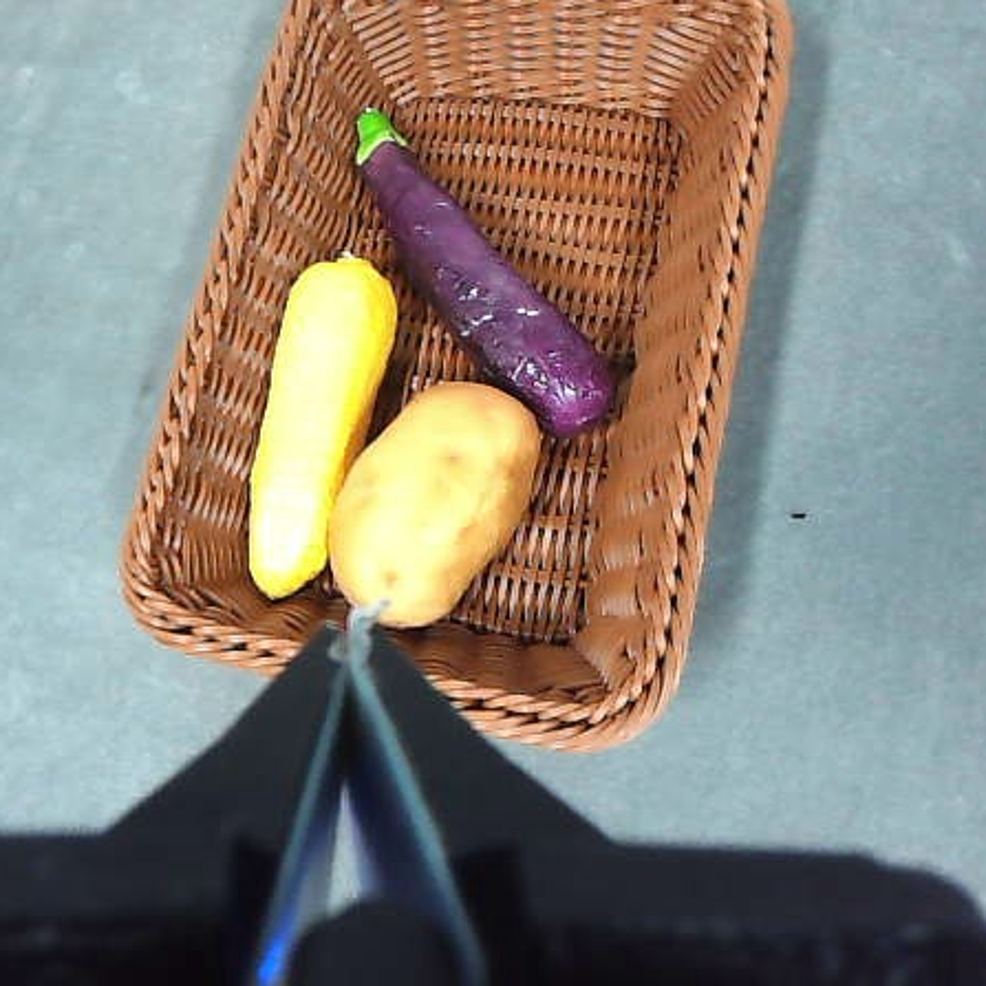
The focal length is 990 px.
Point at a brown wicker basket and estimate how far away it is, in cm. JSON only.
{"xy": [592, 98], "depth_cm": 42.1}
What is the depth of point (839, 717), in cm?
35.1
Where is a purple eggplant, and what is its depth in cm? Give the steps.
Pixel: (528, 347)
Endpoints: (434, 308), (497, 252)
Span in the image = √((497 - 434)² + (308 - 252)²) = 84 px
Actual span ≈ 3.1 cm
Depth = focal length × actual span / span in the image = 990 × 3.1 / 84 = 36.5 cm
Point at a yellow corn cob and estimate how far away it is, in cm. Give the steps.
Pixel: (340, 312)
Endpoints: (274, 597), (354, 258)
Span in the image = √((354 - 274)² + (597 - 258)²) = 348 px
Actual span ≈ 13.0 cm
Depth = focal length × actual span / span in the image = 990 × 13.0 / 348 = 37.0 cm
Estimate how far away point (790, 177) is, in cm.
40.8
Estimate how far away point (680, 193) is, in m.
0.396
